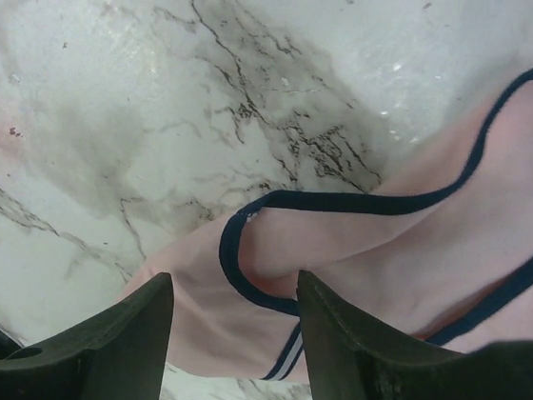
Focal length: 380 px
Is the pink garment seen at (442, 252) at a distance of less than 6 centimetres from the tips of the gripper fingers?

no

